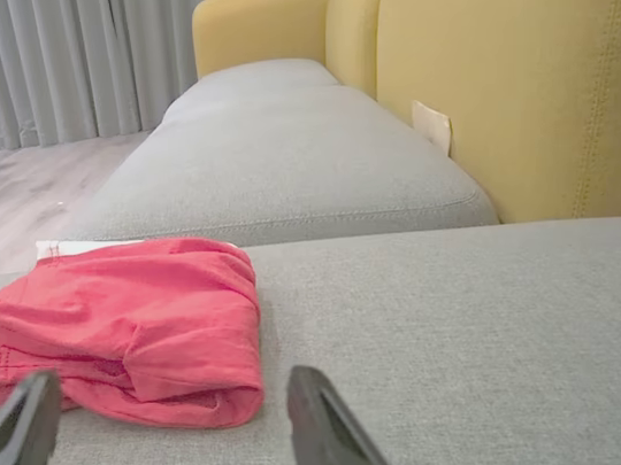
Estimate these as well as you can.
Am I right that the red garment near x=129, y=336 is closer to the camera than the spot at pixel x=528, y=100, or not? If it isn't there, say "N/A".
=> Yes
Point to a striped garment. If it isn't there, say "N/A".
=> N/A
Estimate the true distance between the spot at pixel x=253, y=75 and the spot at pixel x=265, y=18.
=> 73.6 cm
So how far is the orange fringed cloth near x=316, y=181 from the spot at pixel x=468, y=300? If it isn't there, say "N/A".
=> N/A
